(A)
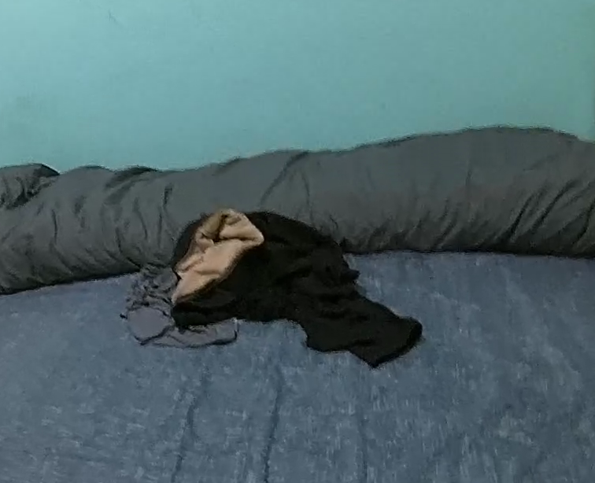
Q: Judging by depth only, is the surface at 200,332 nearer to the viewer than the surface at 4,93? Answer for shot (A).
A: Yes.
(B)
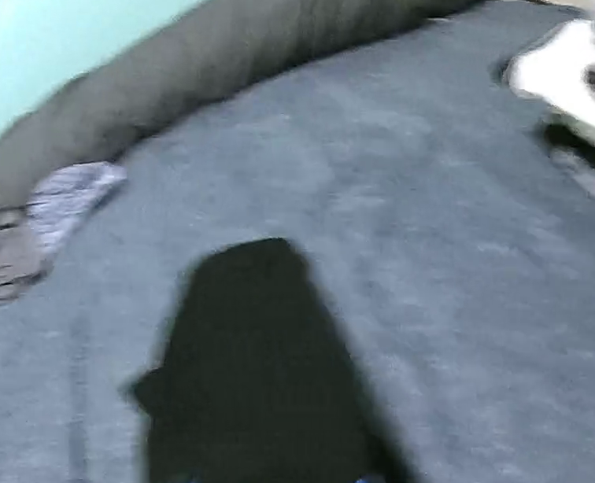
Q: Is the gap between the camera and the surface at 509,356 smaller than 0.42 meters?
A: Yes.
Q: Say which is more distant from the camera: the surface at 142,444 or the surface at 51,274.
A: surface at 51,274
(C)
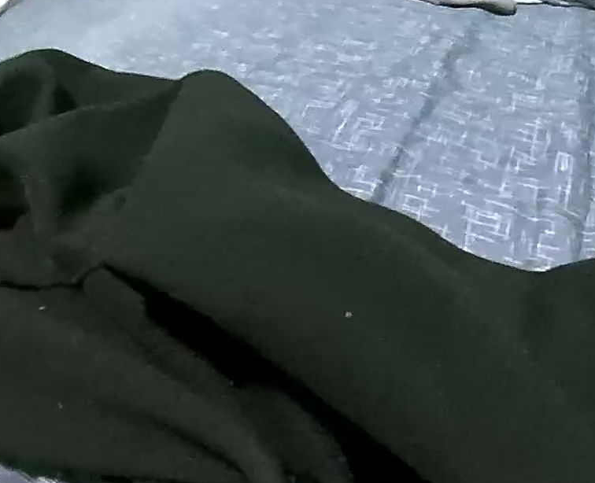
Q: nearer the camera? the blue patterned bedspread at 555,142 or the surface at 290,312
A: surface at 290,312
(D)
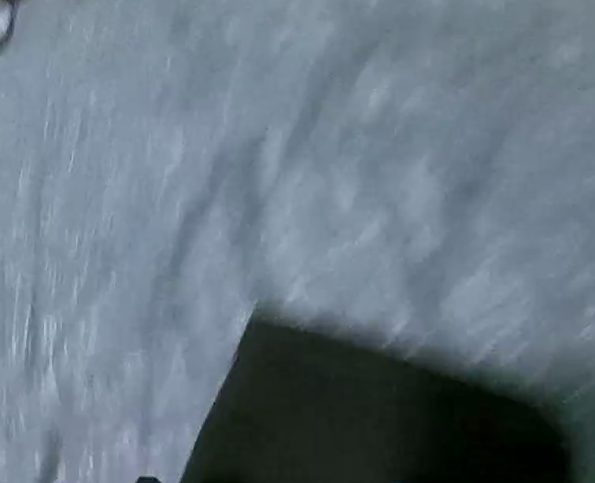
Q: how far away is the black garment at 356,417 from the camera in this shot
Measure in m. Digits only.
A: 0.148
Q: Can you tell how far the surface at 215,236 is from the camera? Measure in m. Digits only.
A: 0.204
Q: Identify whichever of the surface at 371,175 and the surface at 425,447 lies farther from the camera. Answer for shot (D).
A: surface at 371,175
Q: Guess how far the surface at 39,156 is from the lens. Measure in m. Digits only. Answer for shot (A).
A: 1.286
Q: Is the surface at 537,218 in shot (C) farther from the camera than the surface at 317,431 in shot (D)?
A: Yes.
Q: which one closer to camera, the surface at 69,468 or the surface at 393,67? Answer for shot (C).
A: surface at 69,468
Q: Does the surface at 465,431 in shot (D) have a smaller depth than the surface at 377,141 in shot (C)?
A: Yes.
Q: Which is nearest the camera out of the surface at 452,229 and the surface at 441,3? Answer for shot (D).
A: surface at 452,229
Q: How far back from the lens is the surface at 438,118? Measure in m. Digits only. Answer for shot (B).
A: 0.552
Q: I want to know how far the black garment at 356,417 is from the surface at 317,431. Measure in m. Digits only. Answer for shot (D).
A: 0.013
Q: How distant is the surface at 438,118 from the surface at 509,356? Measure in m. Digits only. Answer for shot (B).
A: 0.350
